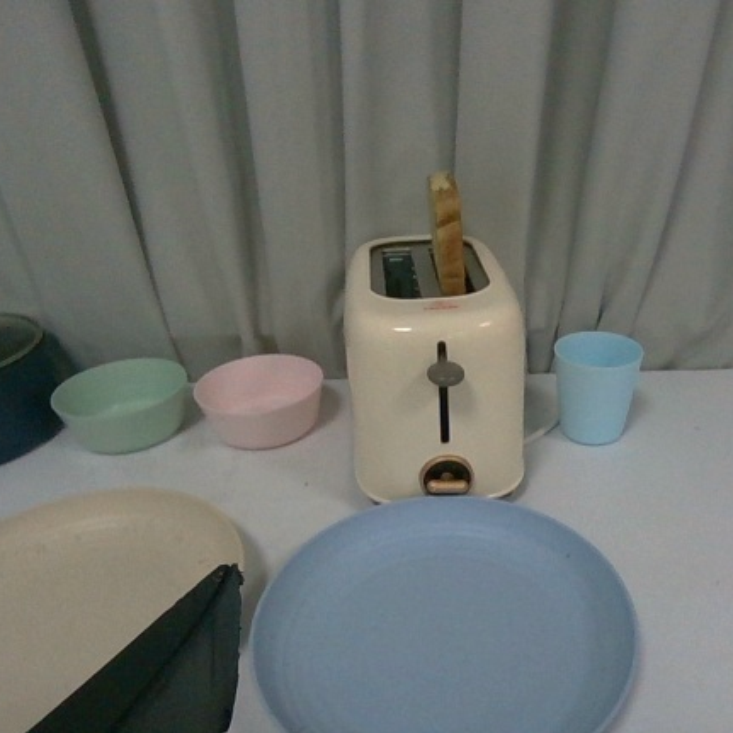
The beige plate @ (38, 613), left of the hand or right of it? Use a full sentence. Relative to my fingers, the beige plate @ (38, 613) is on my left.
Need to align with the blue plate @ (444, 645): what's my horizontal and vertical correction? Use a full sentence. For a straight-on approach to the blue plate @ (444, 645), shift the end effector 0.3 cm left and 25.5 cm down.
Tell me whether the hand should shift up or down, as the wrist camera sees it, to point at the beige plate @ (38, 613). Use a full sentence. In image space, the end effector points at the beige plate @ (38, 613) after moving down.
